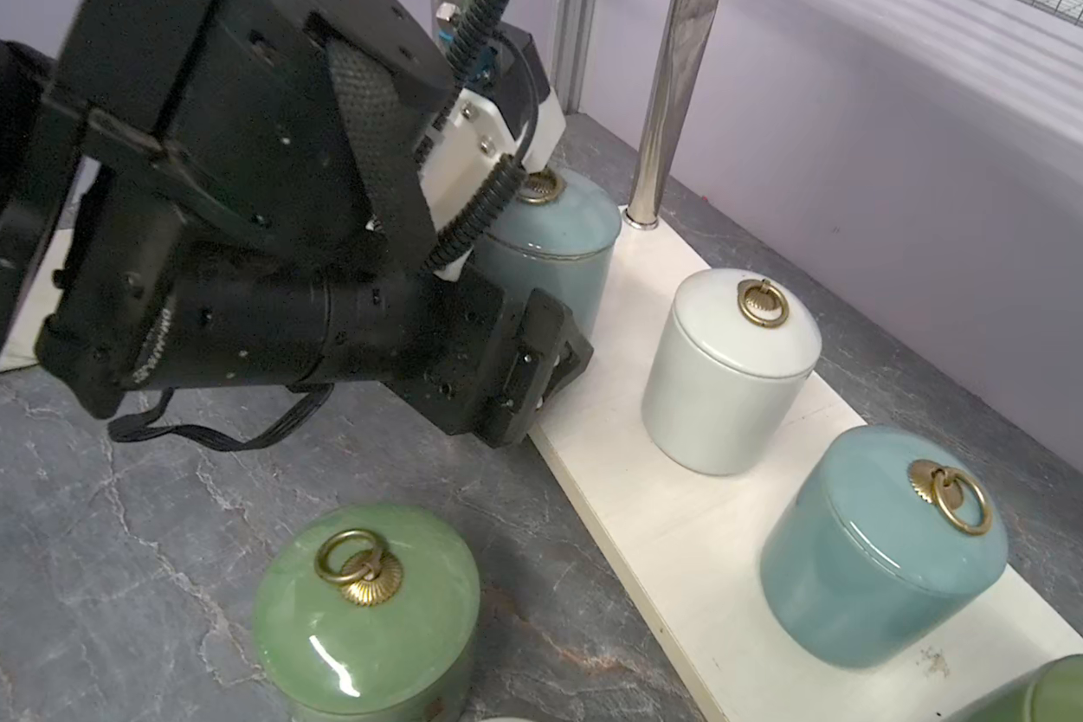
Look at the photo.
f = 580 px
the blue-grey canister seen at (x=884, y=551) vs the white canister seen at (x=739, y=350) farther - The white canister
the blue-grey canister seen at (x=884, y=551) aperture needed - 0.10 m
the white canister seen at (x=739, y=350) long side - 0.10 m
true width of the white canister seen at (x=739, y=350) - 0.07 m
